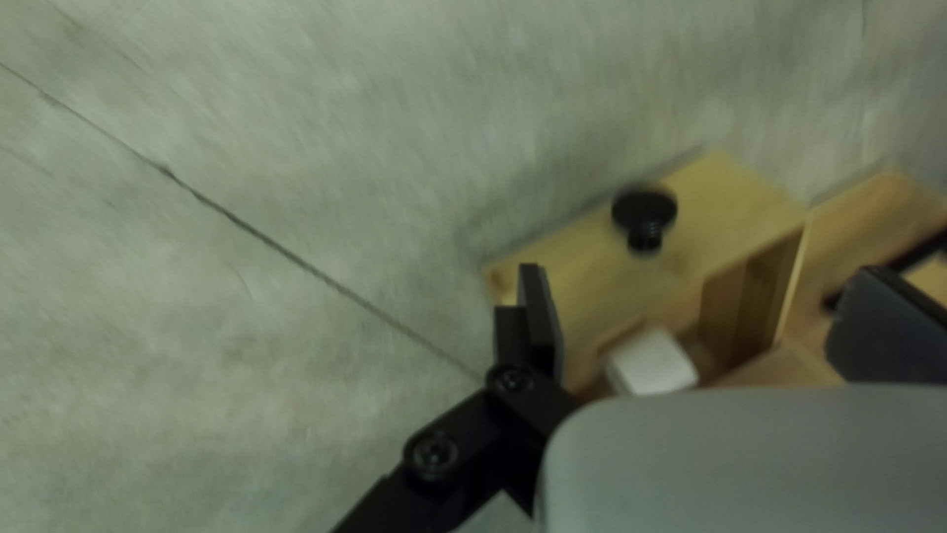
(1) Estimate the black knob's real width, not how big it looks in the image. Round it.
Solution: Around 3 centimetres.
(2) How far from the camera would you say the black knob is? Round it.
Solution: Around 25 centimetres.
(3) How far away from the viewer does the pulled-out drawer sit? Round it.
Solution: Around 27 centimetres.
